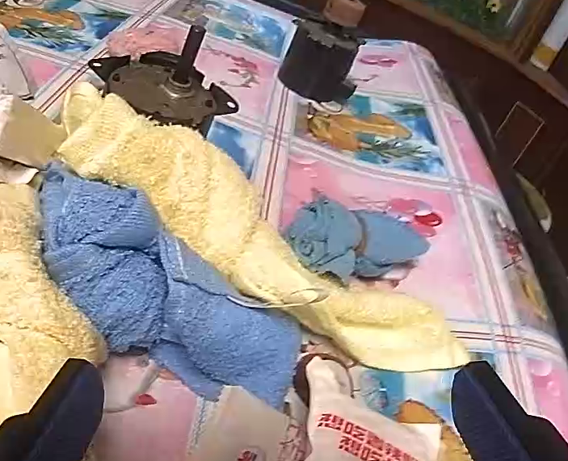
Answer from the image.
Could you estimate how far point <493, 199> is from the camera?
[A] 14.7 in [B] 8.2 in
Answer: A
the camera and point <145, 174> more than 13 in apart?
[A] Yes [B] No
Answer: B
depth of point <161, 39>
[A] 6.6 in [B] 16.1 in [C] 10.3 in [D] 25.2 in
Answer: B
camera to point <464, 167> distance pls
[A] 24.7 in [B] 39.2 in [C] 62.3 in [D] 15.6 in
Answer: D
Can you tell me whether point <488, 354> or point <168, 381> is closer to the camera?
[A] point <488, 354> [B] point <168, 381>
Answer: B
